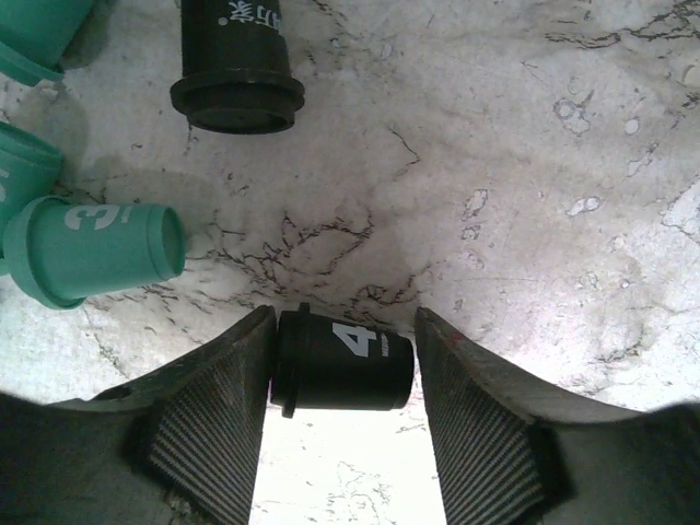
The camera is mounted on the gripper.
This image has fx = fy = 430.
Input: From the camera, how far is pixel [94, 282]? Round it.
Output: roughly 13 centimetres
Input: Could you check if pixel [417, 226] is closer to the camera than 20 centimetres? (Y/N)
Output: Y
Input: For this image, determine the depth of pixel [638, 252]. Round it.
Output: roughly 14 centimetres
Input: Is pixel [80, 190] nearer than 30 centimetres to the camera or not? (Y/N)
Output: Y
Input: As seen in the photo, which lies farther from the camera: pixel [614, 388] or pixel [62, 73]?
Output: pixel [614, 388]
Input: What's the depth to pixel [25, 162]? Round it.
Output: roughly 13 centimetres
